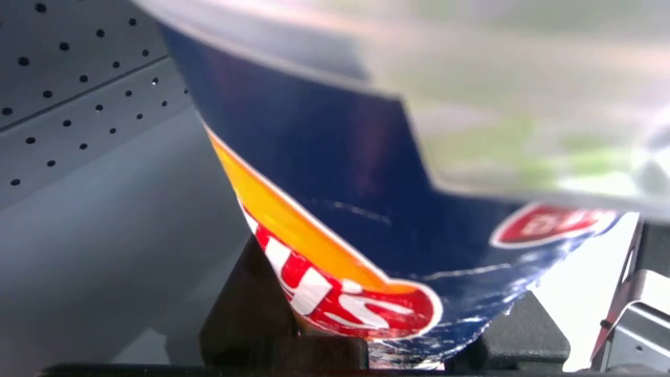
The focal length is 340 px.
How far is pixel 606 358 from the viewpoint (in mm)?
376
